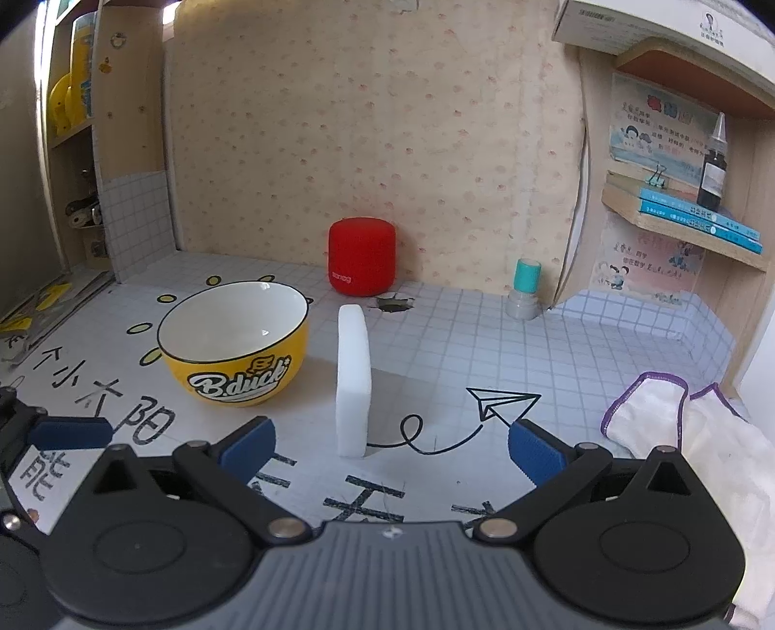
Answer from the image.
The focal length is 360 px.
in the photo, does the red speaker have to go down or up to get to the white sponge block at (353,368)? Down.
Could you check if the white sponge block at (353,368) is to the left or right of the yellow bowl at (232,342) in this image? Right.
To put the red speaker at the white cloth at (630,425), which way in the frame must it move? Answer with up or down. Down.
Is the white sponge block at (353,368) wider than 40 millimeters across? No.
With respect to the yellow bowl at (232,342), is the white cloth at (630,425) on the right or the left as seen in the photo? Right.
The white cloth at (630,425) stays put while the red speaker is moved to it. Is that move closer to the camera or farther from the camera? Closer.
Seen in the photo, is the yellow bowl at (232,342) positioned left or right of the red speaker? Left.
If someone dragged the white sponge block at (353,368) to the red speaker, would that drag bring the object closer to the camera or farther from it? Farther.
